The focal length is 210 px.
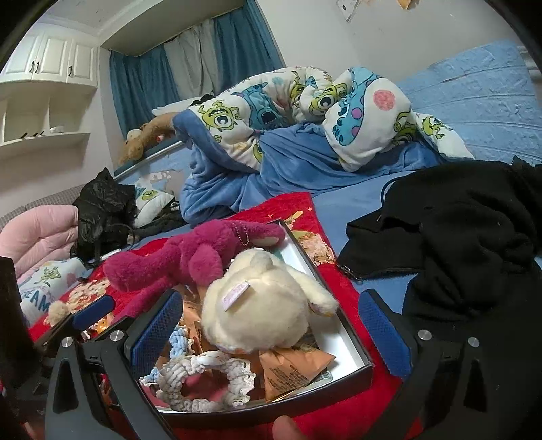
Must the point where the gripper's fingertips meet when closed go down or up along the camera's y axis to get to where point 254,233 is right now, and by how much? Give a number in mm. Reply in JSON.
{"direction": "up", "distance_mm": 31}

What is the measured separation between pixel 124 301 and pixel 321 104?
92.9cm

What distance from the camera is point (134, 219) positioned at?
111.1 cm

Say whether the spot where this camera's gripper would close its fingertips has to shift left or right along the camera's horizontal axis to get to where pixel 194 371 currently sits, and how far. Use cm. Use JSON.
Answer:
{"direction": "left", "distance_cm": 5.4}

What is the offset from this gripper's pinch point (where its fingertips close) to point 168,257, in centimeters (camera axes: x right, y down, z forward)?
(-11.0, -0.8, 7.6)

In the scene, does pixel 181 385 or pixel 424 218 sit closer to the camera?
pixel 181 385

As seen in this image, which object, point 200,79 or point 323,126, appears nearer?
point 323,126

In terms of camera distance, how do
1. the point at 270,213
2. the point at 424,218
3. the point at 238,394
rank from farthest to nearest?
the point at 270,213 → the point at 424,218 → the point at 238,394

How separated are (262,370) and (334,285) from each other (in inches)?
5.16

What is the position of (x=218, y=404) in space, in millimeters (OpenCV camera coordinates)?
(-34, 114, 98)

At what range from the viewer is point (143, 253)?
0.65 m

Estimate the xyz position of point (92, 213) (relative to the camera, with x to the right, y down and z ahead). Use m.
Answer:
(-1.023, -0.095, 0.883)

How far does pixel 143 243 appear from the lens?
90.3 cm

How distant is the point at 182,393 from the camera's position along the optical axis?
0.356 feet

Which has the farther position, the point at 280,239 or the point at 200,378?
the point at 280,239

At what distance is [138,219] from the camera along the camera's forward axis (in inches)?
43.58

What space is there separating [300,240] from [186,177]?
3.815 feet

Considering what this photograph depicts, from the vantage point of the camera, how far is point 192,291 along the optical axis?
22.3 cm

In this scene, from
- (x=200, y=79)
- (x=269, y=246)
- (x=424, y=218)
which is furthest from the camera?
(x=200, y=79)

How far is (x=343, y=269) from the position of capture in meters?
0.24

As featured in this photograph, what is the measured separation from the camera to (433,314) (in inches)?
4.84

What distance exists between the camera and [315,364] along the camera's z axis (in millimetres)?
108

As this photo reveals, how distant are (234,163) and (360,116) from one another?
49.5 centimetres

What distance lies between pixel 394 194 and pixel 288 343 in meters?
0.30

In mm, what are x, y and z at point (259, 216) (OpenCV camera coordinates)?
(-28, -40, 590)

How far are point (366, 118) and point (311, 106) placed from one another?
305 mm

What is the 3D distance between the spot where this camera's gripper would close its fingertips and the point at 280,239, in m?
0.21
